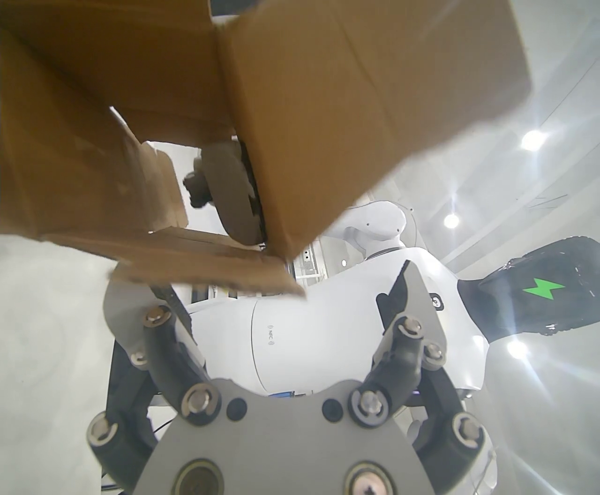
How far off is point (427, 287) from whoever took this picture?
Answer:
38.3 centimeters
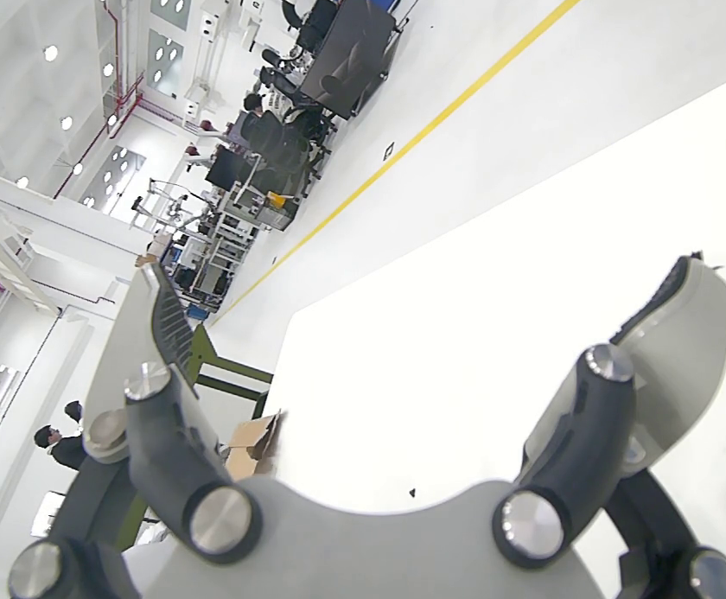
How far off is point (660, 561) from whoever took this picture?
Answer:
7.3 centimeters
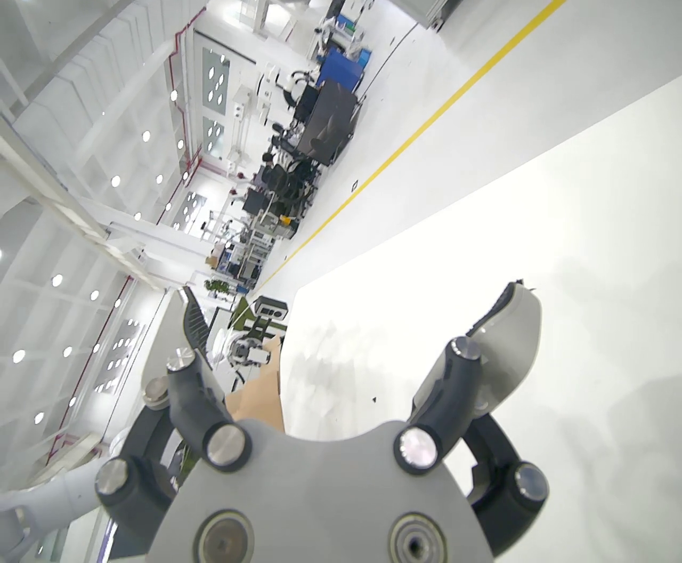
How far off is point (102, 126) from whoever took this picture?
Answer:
406.8 centimeters
